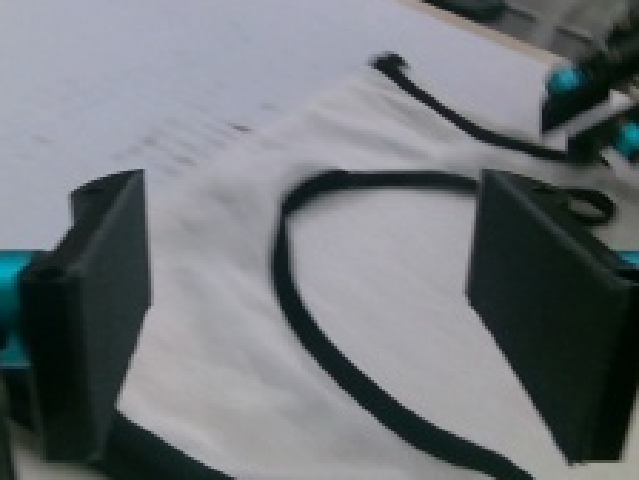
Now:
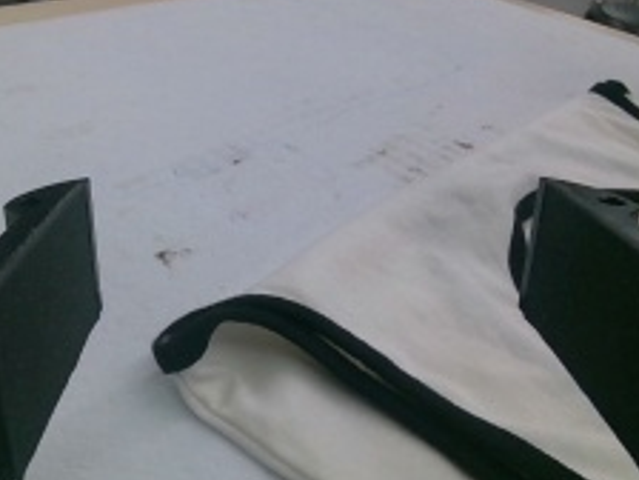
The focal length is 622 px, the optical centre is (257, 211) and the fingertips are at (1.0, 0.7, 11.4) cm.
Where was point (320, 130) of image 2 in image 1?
[81, 116]
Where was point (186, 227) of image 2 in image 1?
out of view
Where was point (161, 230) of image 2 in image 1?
out of view
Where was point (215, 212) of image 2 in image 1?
out of view
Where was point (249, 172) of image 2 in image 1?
out of view
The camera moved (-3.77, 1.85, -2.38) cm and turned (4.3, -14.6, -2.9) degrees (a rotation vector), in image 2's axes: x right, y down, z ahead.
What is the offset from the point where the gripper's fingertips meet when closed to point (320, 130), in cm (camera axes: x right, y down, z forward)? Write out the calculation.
Match in image 1: (81, 116)
Lens distortion: small
With the camera's turn undone = (81, 116) rotated by (-4.3, 14.6, 2.9) degrees = (248, 162)
Shift in x = 248 - 320 = -72 px
Pixels from centre = 248 - 257 = -9 px
Depth = (focal length * move right - pixels from centre * move ahead) / shift = (622 * (-3.77) - (-9) * (-2.38)) / (-72) = (-2344.94 - 21.42) / (-72) = -2366.36 / (-72) = 32.9 cm
Right of the camera = (x - centre x) * depth / focal length = (320 - 257) * 32.9 / 622 = 3.3 cm
Down from the camera = (y - centre y) * depth / focal length = (130 - 211) * 32.9 / 622 = -4.3 cm
From the fingertips = (right, down, depth) - fingertips = (3.3, -4.3, 32.9) - (1.0, 0.7, 11.4) = (2.3, -5.0, 21.5) cm
Between the fingers? no
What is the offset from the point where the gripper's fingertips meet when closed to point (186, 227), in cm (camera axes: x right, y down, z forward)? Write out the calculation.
Match in image 1: out of view, so can't triangulate
Estimated depth: about 24.0 cm
Right of the camera = (x - centre x) * depth / focal length = (186 - 257) * 24.0 / 622 = -2.7 cm
Down from the camera = (y - centre y) * depth / focal length = (227 - 211) * 24.0 / 622 = 0.6 cm
From the fingertips = (right, down, depth) - fingertips = (-2.7, 0.6, 24.0) - (1.0, 0.7, 11.4) = (-3.7, -0.1, 12.6) cm
Between the fingers? no
